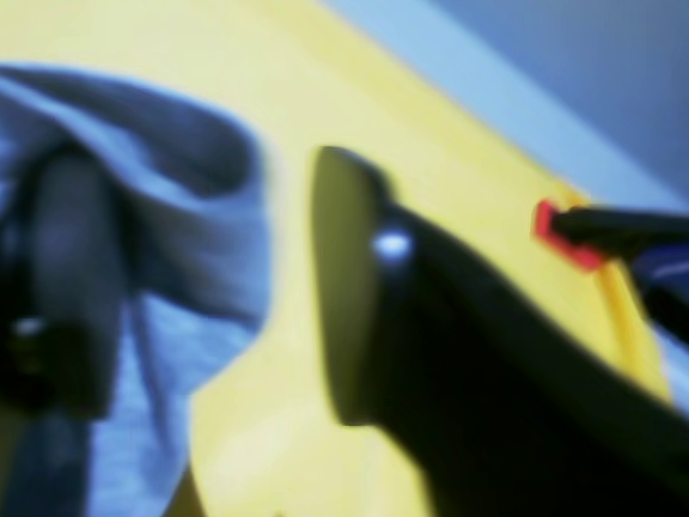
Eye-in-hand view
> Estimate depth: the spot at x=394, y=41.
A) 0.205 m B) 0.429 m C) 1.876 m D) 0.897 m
B)
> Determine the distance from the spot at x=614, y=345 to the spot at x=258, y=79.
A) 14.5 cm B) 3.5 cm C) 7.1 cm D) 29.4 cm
D)
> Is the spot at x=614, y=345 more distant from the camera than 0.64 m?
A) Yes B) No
B)
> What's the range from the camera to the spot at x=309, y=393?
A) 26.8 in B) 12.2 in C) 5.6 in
B)
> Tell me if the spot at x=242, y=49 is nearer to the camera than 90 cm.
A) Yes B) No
A)
